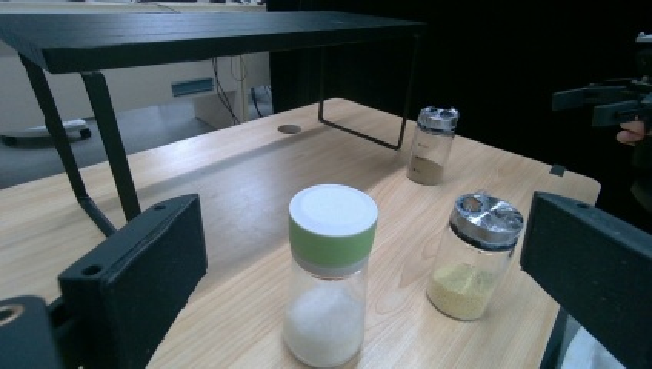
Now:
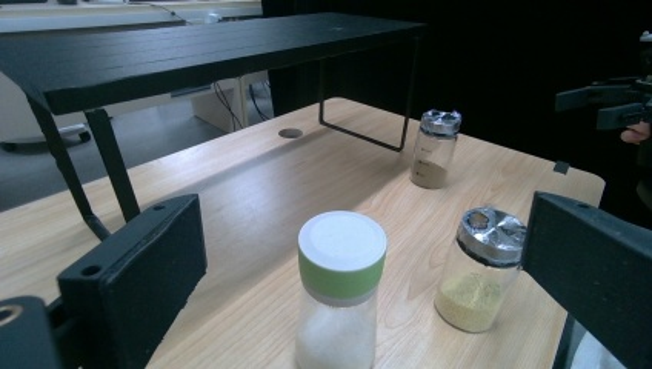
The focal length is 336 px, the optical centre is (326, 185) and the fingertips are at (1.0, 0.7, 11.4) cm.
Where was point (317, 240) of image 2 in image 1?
[309, 209]
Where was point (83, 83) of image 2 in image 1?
[82, 45]
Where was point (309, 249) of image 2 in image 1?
[300, 216]
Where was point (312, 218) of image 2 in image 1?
[304, 188]
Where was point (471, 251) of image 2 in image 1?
[463, 234]
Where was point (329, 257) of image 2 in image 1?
[320, 223]
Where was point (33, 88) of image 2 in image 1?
[30, 47]
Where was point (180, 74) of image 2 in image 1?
[180, 47]
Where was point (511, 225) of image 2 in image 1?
[504, 209]
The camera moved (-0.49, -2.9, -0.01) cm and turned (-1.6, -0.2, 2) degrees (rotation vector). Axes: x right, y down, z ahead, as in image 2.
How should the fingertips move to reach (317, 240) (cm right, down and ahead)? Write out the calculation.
Same point in image 1: (309, 209)
Lens distortion: small
With the camera's turn undone = (309, 209) rotated by (1.6, 0.2, -2) degrees = (311, 200)
Shift in y = 200 − 240 = -40 px
Pixels from centre = 200 − 185 = 15 px
Depth = (focal length × move down − pixels from centre × move ahead) ÷ shift = (336 × (-2.9) − 15 × (-0.01)) ÷ (-40) = (-974.4 − (-0.15)) ÷ (-40) = -974.25 ÷ (-40) = 24.4 cm
Right of the camera = (x − centre x) × depth ÷ focal length = (317 − 326) × 24.4 ÷ 336 = -0.7 cm
Down from the camera = (y − centre y) × depth ÷ focal length = (240 − 185) × 24.4 ÷ 336 = 4.0 cm
Offset = (right, down, depth) − fingertips = (-0.7, 4.0, 24.4) − (1.0, 0.7, 11.4) = (-1.7, 3.3, 13.0) cm
Between the fingers? no
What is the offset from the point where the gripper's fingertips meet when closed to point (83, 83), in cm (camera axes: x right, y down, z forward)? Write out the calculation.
Same point in image 1: (82, 45)
Lens distortion: small
With the camera's turn undone = (82, 45) rotated by (1.6, 0.2, -2) degrees = (76, 43)
Shift in y = 43 − 83 = -40 px
Pixels from centre = 43 − 185 = -142 px
Depth = (focal length × move down − pixels from centre × move ahead) ÷ shift = (336 × (-2.9) − (-142) × (-0.01)) ÷ (-40) = (-974.4 − 1.42) ÷ (-40) = -975.82 ÷ (-40) = 24.4 cm
Right of the camera ≈ -17.8 cm
Down from the camera ≈ -7.5 cm
Offset = (right, down, depth) − fingertips = (-17.8, -7.5, 24.4) − (1.0, 0.7, 11.4) = (-18.8, -8.2, 13.0) cm
Between the fingers? no
